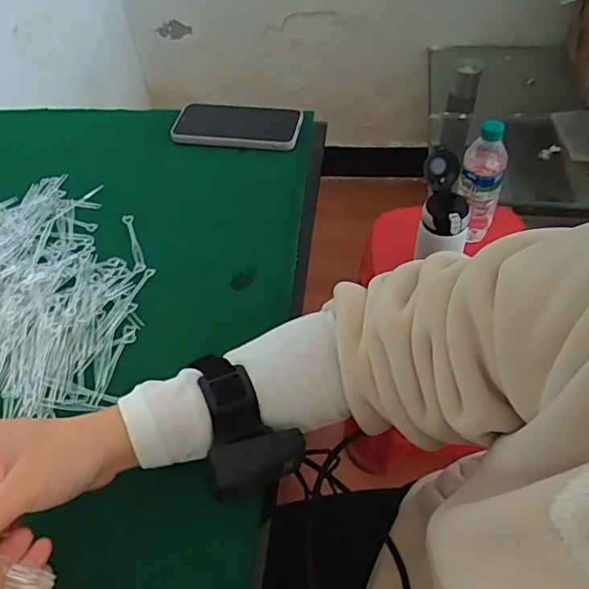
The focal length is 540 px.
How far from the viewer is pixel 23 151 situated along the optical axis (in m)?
0.666

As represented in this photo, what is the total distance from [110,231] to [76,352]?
6.20 inches

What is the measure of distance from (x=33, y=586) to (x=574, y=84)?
1.414 metres

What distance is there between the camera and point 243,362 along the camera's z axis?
1.322 ft

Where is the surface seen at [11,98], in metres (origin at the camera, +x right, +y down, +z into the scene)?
(-0.608, -0.421, 1.170)

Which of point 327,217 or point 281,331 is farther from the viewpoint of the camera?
point 327,217

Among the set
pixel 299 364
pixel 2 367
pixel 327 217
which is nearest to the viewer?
pixel 299 364

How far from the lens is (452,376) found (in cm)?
33.6

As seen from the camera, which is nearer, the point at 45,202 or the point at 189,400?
the point at 189,400

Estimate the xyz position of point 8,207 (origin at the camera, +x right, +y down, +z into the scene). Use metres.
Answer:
(-0.321, -0.098, 0.612)

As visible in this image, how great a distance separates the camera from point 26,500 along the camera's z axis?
0.332 m

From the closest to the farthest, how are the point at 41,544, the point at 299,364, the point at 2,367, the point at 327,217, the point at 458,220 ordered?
the point at 41,544, the point at 299,364, the point at 2,367, the point at 458,220, the point at 327,217

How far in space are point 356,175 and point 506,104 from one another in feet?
1.787

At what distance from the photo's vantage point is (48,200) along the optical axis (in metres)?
0.618

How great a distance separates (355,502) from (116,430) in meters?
0.322

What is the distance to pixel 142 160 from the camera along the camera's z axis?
0.667 m

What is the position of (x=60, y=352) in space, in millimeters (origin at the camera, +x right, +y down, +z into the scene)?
(-207, 51, 482)

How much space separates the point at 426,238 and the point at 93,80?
1037 millimetres

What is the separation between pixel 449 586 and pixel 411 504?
0.177 metres

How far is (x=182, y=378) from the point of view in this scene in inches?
15.44

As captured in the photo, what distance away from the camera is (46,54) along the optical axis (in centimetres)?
117.3

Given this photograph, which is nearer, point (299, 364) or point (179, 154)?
point (299, 364)

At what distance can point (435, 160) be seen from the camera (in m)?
0.801
